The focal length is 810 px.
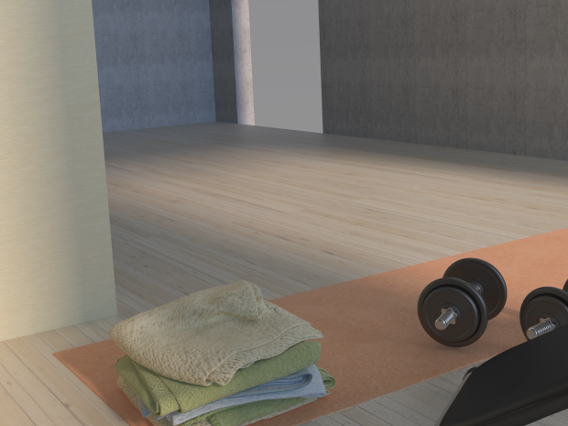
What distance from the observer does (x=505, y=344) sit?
202 cm

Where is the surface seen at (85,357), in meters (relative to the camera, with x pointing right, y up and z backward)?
(-0.50, -0.36, -2.06)

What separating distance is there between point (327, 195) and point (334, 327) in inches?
75.7

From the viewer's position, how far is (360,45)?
20.6 ft

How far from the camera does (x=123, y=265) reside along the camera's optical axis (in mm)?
2930

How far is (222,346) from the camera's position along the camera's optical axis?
1622mm

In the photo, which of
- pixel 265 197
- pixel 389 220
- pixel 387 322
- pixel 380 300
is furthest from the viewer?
pixel 265 197

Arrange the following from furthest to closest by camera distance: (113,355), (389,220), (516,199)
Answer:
(516,199), (389,220), (113,355)

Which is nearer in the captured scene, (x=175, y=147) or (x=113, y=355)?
(x=113, y=355)

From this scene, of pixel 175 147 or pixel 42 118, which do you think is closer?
pixel 42 118

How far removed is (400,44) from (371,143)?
0.75 meters

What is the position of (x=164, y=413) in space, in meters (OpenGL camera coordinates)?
(-0.22, -0.37, -1.53)

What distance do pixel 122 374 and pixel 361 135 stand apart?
16.0 ft

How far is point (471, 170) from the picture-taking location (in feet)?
15.2

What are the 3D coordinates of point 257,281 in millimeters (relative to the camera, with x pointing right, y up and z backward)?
(-85, -223, -2653)

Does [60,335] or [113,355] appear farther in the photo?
[60,335]

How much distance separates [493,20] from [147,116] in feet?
12.9

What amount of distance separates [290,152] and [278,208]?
6.45ft

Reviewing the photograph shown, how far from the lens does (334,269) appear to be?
2.75 metres

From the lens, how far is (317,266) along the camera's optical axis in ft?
9.21

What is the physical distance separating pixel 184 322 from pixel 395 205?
2126 millimetres

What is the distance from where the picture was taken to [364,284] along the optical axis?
8.42 ft

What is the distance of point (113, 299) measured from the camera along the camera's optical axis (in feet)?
7.78
